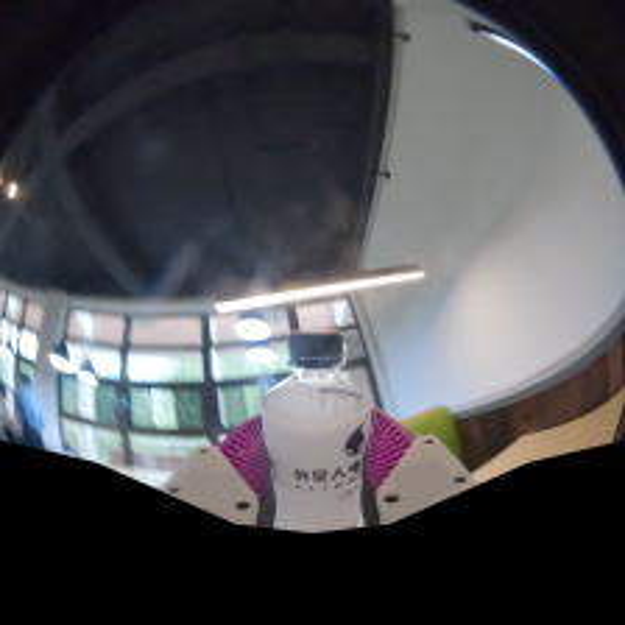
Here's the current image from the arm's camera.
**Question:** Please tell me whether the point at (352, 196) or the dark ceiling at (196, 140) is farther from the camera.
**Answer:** the point at (352, 196)

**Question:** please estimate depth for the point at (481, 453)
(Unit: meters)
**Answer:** 1.042 m

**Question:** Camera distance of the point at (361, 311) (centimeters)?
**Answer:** 363.3 cm

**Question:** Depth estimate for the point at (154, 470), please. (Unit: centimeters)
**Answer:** 219.1 cm

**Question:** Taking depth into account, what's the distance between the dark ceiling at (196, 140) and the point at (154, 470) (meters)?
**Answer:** 3.852 m

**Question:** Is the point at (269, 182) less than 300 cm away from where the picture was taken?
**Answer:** yes

